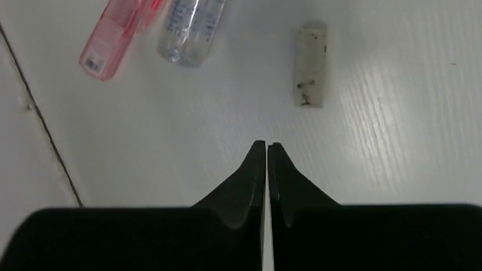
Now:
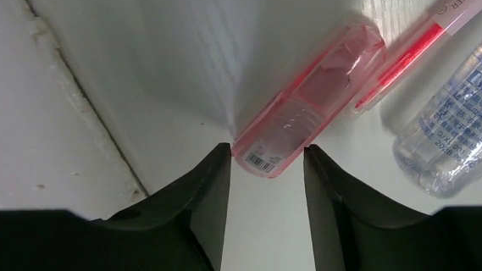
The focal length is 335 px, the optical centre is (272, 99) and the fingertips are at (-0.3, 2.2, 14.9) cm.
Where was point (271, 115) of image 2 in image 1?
[94, 30]
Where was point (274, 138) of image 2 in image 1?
[97, 46]
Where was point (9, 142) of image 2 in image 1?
out of view
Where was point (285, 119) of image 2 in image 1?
[102, 32]
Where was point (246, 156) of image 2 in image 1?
[84, 61]
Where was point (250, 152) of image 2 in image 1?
[86, 57]
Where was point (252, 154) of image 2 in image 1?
[88, 59]
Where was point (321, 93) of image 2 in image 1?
[119, 14]
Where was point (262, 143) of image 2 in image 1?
[92, 50]
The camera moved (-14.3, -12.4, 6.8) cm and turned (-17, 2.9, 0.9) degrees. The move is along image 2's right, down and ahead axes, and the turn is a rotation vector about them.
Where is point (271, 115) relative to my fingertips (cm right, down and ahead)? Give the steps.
In image 1: (94, 30)
Lens distortion: small
Without the rotation = (94, 30) rotated by (17, -2.9, -0.9) degrees = (47, -85)
Parallax in x = 47 - 271 = -224 px
Pixels from centre = 47 - 272 = -225 px
Depth = (focal length × move right - pixels from centre × move ahead) / parallax = (335 × (-14.3) - (-225) × 6.8) / (-224) = (-4790.5 - (-1530)) / (-224) = -3260.5 / (-224) = 14.6 cm
Right of the camera = (x - centre x) × depth / focal length = (271 - 272) × 14.6 / 335 = 0.0 cm
Down from the camera = (y - centre y) × depth / focal length = (115 - 99) × 14.6 / 335 = 0.7 cm
From the fingertips = (right, down, depth) - fingertips = (0.0, 0.7, 14.6) - (-0.3, 2.2, 14.9) = (0.3, -1.5, -0.3) cm
Between the fingers? maybe
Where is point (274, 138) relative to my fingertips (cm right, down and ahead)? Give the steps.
In image 1: (97, 46)
Lens distortion: small
Without the rotation = (97, 46) rotated by (17, -2.9, -0.9) degrees = (54, -64)
Parallax in x = 54 - 274 = -220 px
Pixels from centre = 54 - 272 = -218 px
Depth = (focal length × move right - pixels from centre × move ahead) / parallax = (335 × (-14.3) - (-218) × 6.8) / (-220) = (-4790.5 - (-1482.4)) / (-220) = -3308.1 / (-220) = 15.0 cm
Right of the camera = (x - centre x) × depth / focal length = (274 - 272) × 15.0 / 335 = 0.1 cm
Down from the camera = (y - centre y) × depth / focal length = (138 - 99) × 15.0 / 335 = 1.7 cm
From the fingertips = (right, down, depth) - fingertips = (0.1, 1.7, 15.0) - (-0.3, 2.2, 14.9) = (0.4, -0.5, 0.1) cm
Between the fingers? yes
